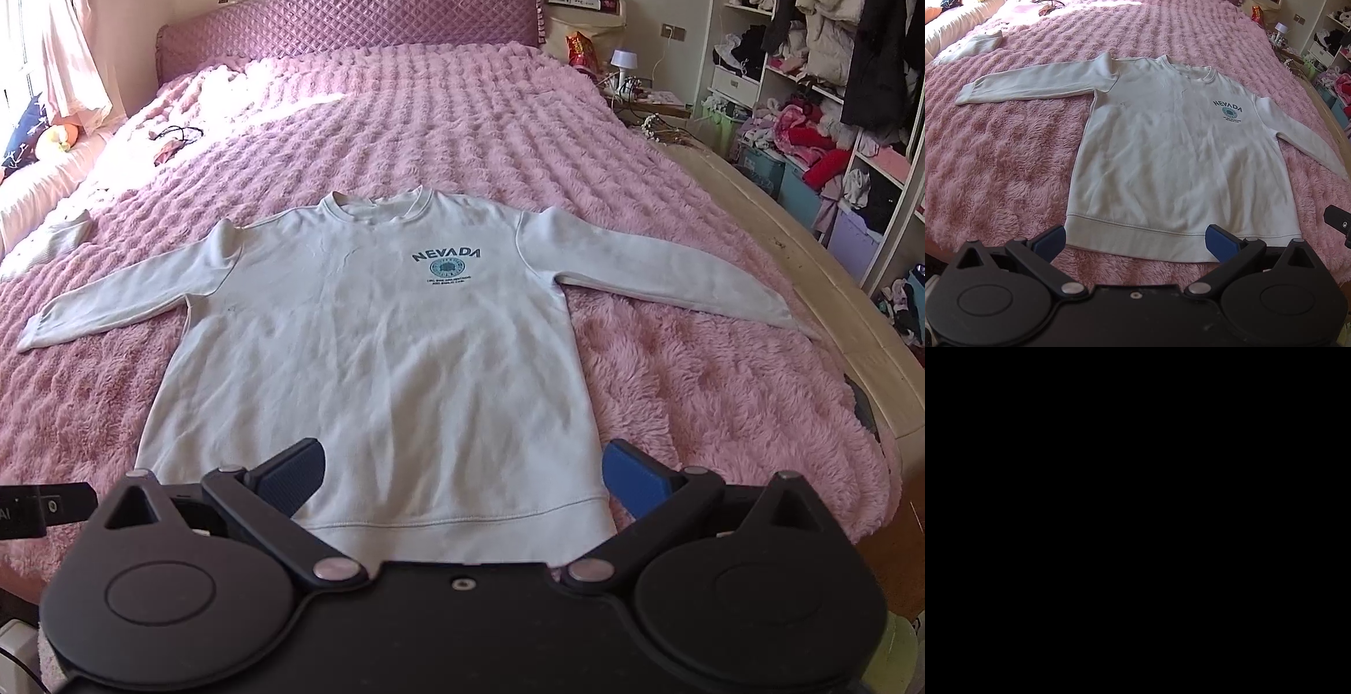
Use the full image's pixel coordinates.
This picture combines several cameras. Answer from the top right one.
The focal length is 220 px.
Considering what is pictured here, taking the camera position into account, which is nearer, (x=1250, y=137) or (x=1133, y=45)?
(x=1250, y=137)

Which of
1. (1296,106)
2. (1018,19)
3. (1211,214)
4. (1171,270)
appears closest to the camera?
(1171,270)

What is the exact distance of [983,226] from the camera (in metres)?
0.31

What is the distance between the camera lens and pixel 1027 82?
528mm

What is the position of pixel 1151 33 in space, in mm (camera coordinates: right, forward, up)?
(64, 841, 636)

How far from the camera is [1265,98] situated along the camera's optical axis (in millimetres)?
631

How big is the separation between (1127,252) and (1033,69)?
585mm

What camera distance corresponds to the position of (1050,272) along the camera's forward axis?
0.07 metres

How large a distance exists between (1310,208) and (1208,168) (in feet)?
0.97

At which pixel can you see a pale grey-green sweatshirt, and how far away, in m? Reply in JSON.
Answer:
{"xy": [1177, 158], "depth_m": 0.442}

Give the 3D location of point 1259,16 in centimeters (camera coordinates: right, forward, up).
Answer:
(111.4, 136.4, 143.1)

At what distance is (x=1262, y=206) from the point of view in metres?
0.41

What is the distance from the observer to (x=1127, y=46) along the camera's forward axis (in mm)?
721

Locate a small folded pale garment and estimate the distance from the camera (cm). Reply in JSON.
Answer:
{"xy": [977, 45], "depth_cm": 62.2}

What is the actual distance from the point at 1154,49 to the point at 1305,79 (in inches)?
48.89

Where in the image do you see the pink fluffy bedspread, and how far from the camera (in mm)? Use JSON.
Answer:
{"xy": [986, 164], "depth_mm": 374}

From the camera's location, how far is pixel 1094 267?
1.029 ft

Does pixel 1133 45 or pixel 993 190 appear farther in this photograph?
pixel 1133 45

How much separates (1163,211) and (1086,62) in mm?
496

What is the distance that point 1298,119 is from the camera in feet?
2.00
